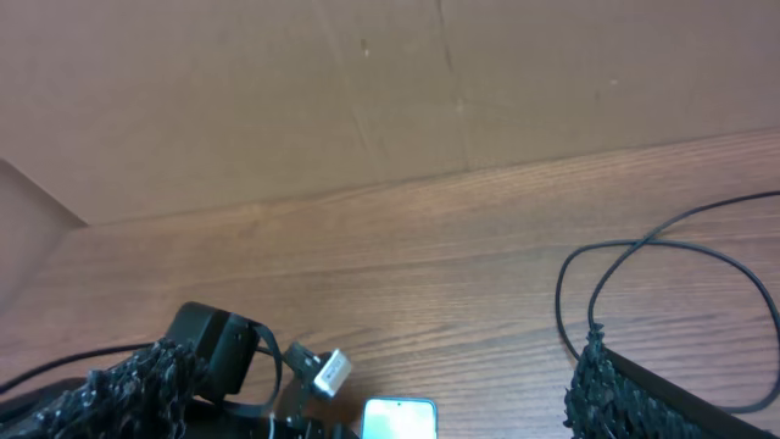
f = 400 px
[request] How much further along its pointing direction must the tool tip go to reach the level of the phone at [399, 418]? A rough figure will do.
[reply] The axial distance from the jaws to the phone at [399, 418] is 22 centimetres.
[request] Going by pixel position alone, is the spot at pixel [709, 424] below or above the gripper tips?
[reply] The spot at pixel [709, 424] appears below the gripper tips in the camera image.
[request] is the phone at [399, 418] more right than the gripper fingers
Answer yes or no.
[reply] Yes
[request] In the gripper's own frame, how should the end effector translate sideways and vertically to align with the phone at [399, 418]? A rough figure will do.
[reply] Aligning the claw with the phone at [399, 418] in the end effector's frame takes 1 centimetre right and 30 centimetres down.
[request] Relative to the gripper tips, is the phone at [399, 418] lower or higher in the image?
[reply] In the image, the phone at [399, 418] appears lower than the gripper tips.
